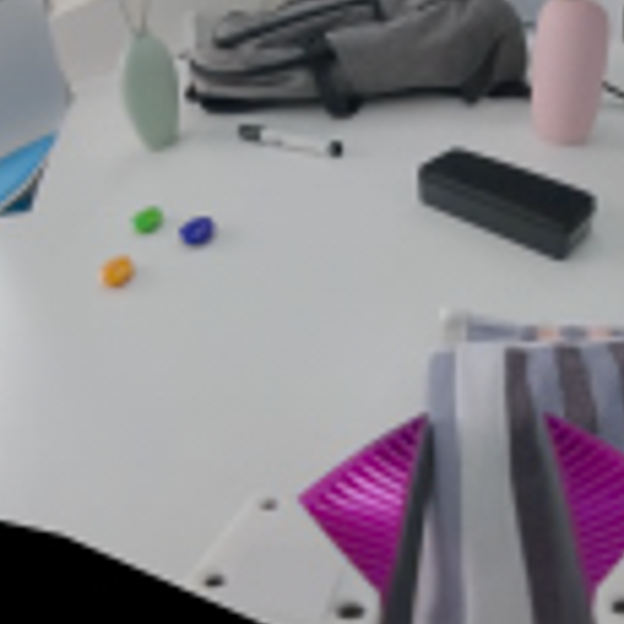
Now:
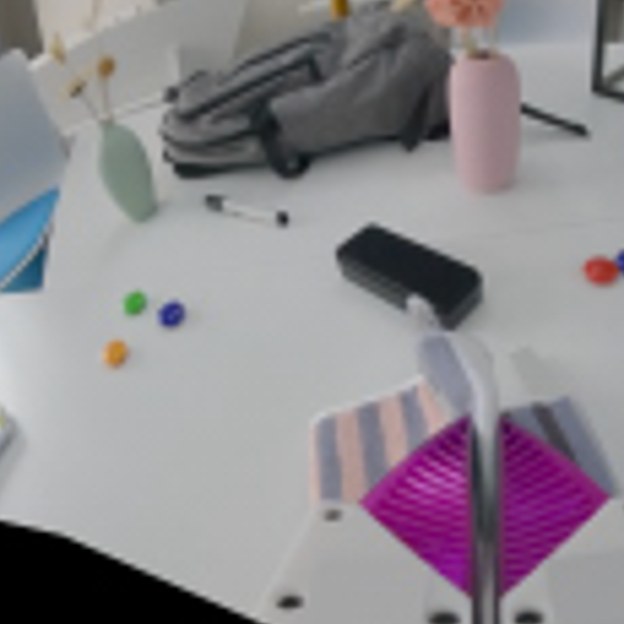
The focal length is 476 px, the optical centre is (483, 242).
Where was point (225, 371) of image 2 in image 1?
[269, 292]
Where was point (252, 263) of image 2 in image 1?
[301, 186]
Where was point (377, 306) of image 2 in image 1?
[465, 231]
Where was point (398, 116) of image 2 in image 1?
[464, 66]
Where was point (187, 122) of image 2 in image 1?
[226, 48]
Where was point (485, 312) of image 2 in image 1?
[594, 243]
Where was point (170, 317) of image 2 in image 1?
[195, 234]
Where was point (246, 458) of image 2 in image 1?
[303, 396]
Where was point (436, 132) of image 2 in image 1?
[501, 89]
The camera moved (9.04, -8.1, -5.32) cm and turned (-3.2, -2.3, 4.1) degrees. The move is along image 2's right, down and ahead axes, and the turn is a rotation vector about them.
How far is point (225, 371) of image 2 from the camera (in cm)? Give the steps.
Same point in image 1: (269, 292)
Lens distortion: too large to triangulate
Depth ≈ 34.0 cm
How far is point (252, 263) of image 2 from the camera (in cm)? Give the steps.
Same point in image 1: (301, 186)
Lens distortion: too large to triangulate
Depth ≈ 44.9 cm
